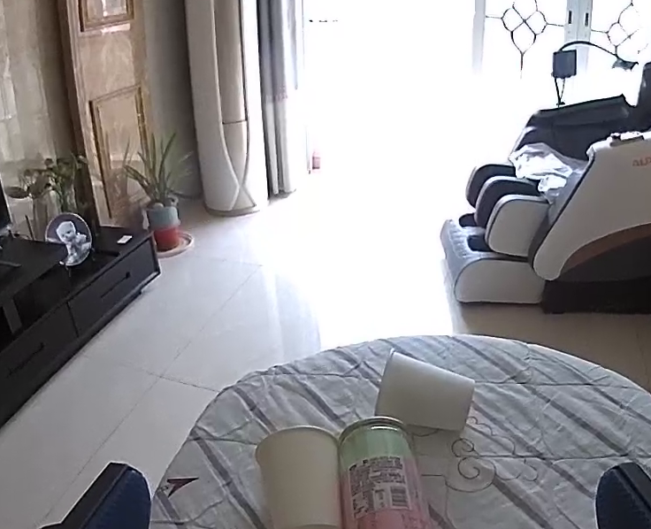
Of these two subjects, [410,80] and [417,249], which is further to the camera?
[410,80]

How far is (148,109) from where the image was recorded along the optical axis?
246.8 centimetres

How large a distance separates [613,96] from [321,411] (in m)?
2.175

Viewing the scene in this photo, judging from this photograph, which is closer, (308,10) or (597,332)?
(597,332)

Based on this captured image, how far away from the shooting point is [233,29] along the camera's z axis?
2506 millimetres

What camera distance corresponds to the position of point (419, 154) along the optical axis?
3308mm

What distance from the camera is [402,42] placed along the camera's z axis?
120.77 inches

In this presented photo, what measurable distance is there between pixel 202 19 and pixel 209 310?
1466 millimetres

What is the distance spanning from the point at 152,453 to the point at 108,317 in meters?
0.736

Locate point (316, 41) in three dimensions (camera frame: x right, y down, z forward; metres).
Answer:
(-0.076, -1.396, 3.210)

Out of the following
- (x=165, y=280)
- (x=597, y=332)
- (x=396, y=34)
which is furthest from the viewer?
(x=396, y=34)

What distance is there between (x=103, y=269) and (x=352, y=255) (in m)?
1.076

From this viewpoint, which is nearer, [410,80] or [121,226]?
[121,226]

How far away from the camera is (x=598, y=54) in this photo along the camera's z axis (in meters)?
2.116

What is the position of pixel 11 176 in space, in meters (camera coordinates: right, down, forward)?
(-1.240, -0.366, 1.875)

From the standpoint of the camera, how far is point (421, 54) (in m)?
3.057

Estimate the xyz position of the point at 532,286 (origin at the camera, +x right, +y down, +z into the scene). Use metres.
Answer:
(0.768, 0.073, 1.932)

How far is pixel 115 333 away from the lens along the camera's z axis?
1944 mm

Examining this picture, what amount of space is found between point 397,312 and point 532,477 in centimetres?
157.0

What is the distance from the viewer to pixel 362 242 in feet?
8.343

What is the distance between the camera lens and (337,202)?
9.838 ft

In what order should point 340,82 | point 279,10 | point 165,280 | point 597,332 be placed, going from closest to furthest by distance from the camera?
point 597,332, point 165,280, point 279,10, point 340,82

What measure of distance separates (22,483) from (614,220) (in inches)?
80.73
